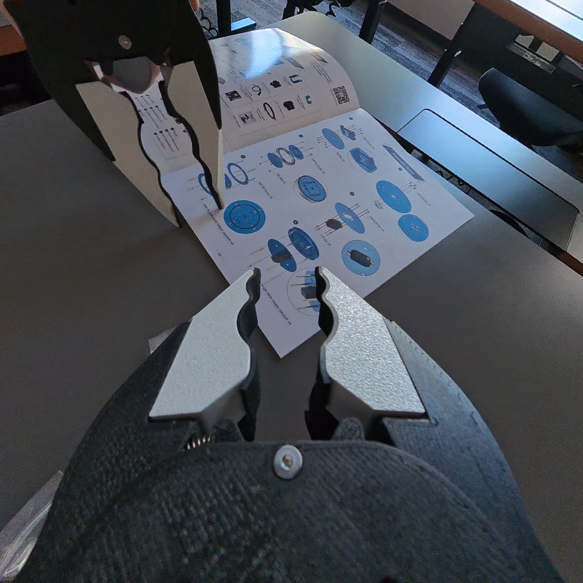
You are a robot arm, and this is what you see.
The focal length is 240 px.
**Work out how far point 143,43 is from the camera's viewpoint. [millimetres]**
142 millimetres.

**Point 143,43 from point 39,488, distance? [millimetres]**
Approximately 265 millimetres.

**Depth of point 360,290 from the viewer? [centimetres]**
About 22.9 centimetres.

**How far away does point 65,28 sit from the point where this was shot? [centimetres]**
12.6 centimetres or so.

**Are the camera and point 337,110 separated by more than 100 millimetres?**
yes

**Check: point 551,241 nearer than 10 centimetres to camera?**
no

